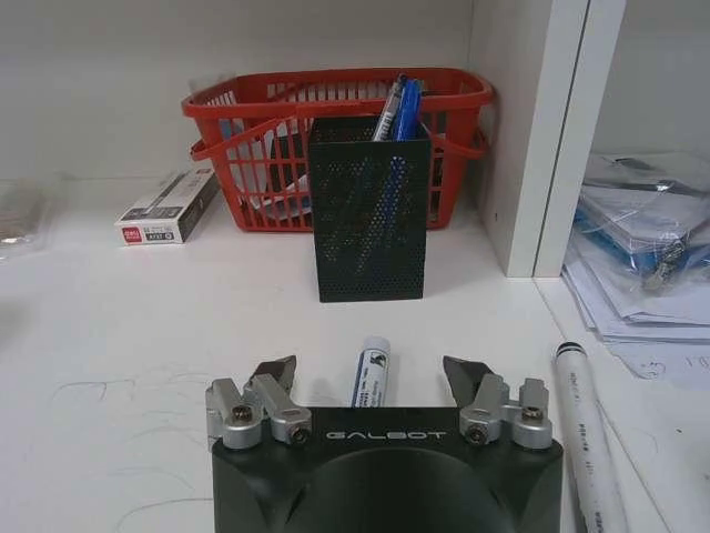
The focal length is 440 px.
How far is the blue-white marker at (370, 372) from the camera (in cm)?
22.7
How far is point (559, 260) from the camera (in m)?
0.31
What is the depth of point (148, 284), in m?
0.33
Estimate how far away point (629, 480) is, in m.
0.18
